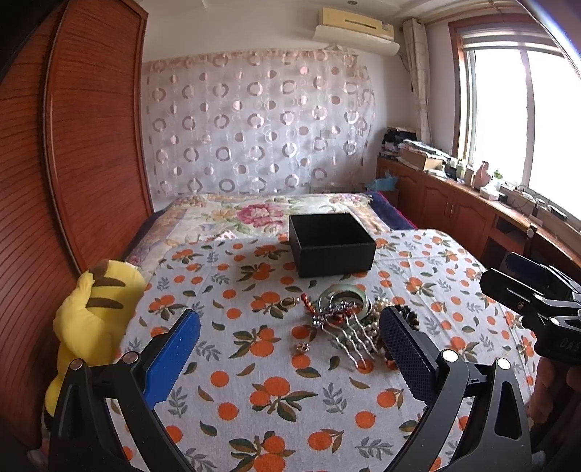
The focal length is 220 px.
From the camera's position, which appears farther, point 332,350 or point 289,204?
point 289,204

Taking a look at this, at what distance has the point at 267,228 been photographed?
3.652 feet

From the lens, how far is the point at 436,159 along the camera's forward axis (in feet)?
4.881

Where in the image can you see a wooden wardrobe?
[90, 127]

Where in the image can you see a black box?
[332,243]

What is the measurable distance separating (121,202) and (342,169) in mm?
1995

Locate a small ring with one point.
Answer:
[303, 348]

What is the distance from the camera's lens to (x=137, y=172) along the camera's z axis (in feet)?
3.302

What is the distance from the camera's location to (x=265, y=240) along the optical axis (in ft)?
1.512

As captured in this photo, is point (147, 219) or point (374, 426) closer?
point (374, 426)

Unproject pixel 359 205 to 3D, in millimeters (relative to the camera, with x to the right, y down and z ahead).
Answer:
(460, -277, 1414)

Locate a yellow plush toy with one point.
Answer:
(94, 316)

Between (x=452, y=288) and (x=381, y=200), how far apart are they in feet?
4.020

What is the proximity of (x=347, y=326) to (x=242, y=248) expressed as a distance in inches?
10.10

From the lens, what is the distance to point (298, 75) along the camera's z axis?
1651 mm

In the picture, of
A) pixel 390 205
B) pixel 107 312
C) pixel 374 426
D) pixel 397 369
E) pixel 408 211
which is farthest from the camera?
pixel 408 211

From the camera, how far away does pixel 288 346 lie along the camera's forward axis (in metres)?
0.248

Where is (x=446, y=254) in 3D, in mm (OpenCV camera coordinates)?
(349, 17, 412)

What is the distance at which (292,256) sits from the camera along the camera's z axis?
0.409 meters

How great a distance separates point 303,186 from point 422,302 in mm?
2079

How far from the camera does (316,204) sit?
1375 millimetres
